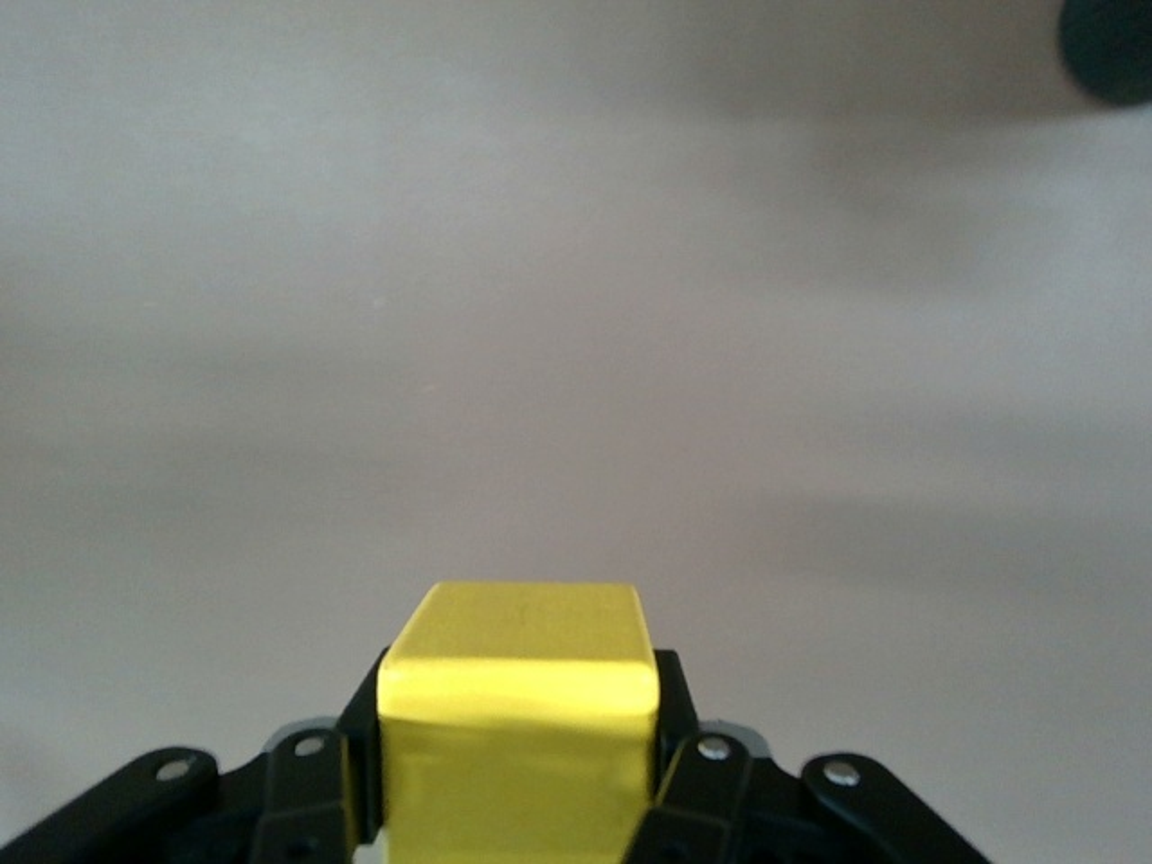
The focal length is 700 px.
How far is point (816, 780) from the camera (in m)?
0.106
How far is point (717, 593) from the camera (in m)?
0.509
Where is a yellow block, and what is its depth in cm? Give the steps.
Location: (517, 697)
Edges: (382, 723), (654, 723)
Span in the image = 654 - 382 = 272 px
Real span ~ 5.0 cm
Depth = focal length * real span / span in the image = 700 * 5.0 / 272 = 12.9 cm
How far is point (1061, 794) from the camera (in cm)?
51.8
